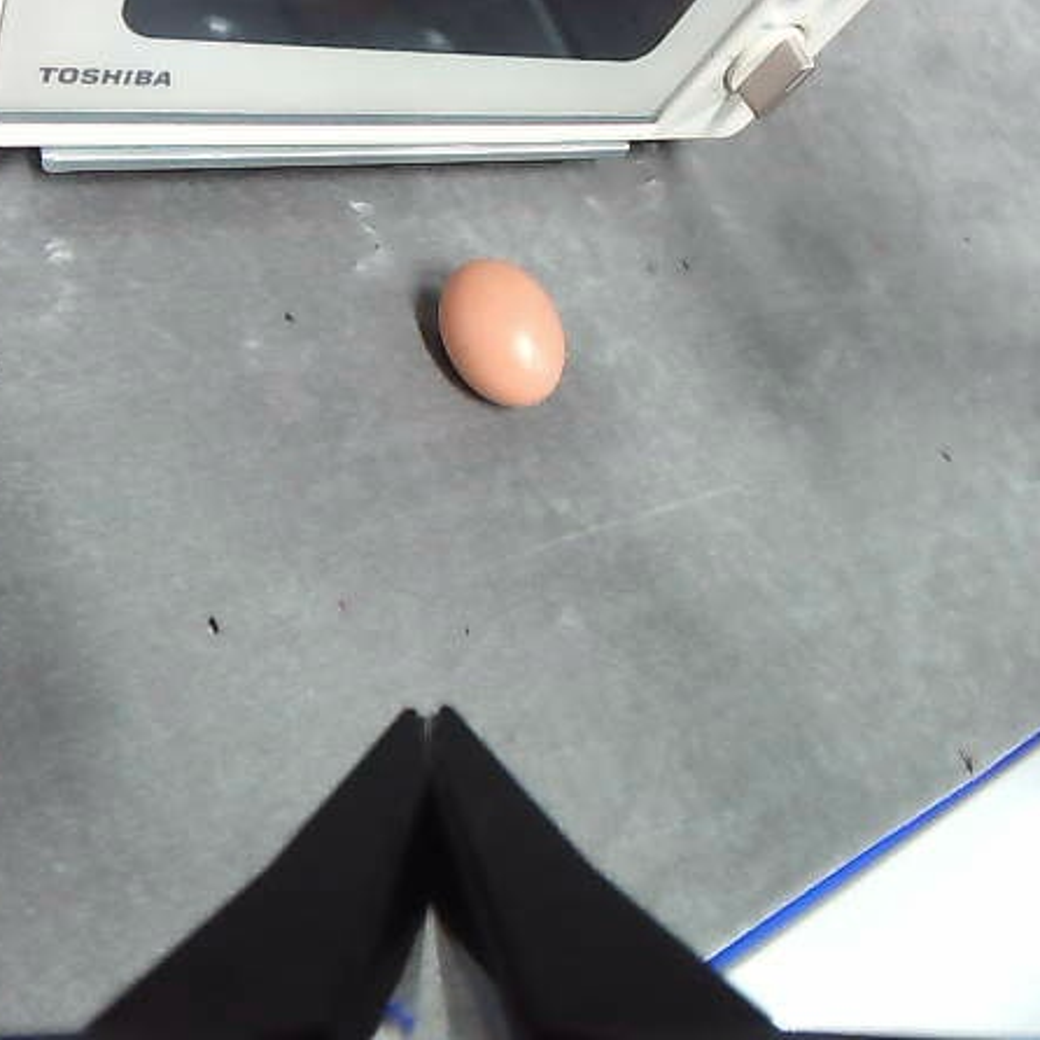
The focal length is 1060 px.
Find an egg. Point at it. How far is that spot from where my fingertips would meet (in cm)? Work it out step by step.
Where the fingertips would meet: pixel (438, 736), depth ~ 12.3 cm
Egg: pixel (497, 315), depth ~ 38.8 cm
Ahead = object depth - fingertip depth = 38.8 - 12.3 = 26.5 cm
Right of the fingertips ~ 2.4 cm
Down from the fingertips ~ -9.1 cm
Straight-line distance = sqrt(ahead**2 + right**2 + down**2) = sqrt(26.5**2 + 2.4**2 + (-9.1)**2) = 28.1 cm
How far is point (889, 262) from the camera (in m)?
0.592
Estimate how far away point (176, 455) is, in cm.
33.8
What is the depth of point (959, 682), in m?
0.462
